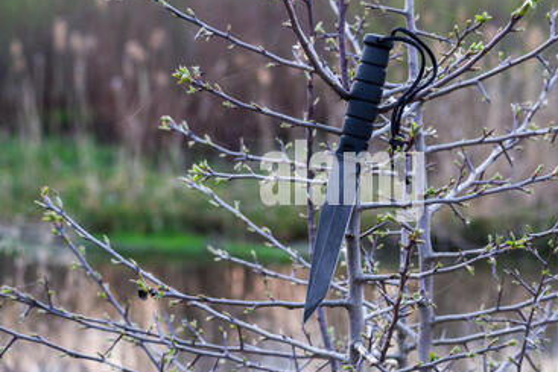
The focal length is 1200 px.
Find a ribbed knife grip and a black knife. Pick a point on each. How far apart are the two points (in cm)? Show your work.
Ribbed knife grip: pixel (365, 94), depth ≈ 116.7 cm
Black knife: pixel (347, 167), depth ≈ 118.1 cm
Offset in the image plane ≈ 7.3 cm
Depth offset = 118.1 - 116.7 = 1.4 cm
Distance = sqrt(offset in the image plane^2 + depth offset^2) = sqrt(7.3^2 + 1.4^2) = 7.4 cm
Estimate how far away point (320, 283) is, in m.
1.169
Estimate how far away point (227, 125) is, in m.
1.495
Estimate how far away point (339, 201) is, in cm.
117.2
